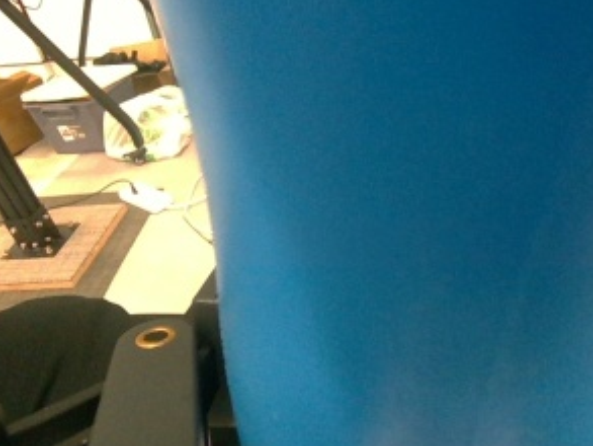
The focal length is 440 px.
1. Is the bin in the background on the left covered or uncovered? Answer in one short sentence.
The bin is covered with a white lid.
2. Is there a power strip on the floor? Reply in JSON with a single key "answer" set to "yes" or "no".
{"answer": "yes"}
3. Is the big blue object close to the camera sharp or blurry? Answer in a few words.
Blurry and out of focus
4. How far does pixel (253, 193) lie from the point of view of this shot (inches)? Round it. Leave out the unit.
2
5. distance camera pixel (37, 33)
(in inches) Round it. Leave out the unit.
82
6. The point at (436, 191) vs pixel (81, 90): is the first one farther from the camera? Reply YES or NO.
NO.
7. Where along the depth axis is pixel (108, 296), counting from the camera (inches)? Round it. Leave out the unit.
54
